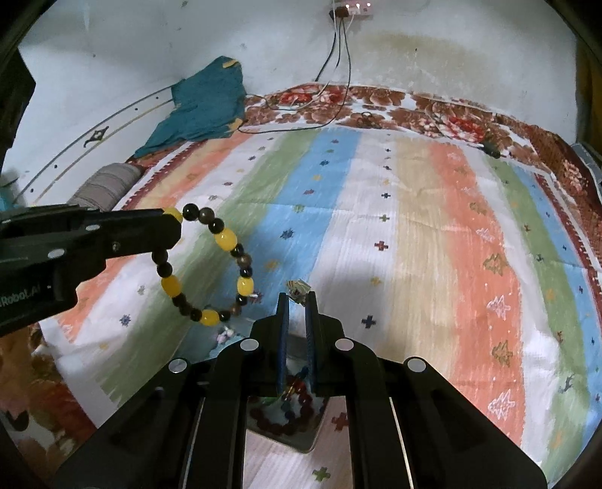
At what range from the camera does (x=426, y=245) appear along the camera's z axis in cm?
29.7

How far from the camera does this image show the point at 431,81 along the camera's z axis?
629 millimetres

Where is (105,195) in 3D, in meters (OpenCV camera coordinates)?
(-0.594, -0.152, 0.505)

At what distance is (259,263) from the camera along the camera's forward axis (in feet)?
1.05

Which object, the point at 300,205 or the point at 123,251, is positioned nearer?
the point at 123,251

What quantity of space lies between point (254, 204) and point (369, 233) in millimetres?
212

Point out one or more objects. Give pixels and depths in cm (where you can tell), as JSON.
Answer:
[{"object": "bracelet", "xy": [225, 238]}, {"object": "striped bolster", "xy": [105, 184], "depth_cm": 52.0}]

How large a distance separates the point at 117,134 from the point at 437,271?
1215mm

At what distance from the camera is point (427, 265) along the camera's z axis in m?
0.28

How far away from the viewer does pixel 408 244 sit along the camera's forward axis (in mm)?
304

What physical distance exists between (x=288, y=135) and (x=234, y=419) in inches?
27.08

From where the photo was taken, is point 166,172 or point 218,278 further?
point 166,172

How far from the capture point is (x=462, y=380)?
0.554 ft

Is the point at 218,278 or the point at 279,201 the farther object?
the point at 279,201

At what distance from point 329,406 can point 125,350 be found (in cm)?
27.1

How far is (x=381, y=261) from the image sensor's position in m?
0.29

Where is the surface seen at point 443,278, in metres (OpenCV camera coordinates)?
(0.186, 0.042, 0.260)

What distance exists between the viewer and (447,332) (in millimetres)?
213
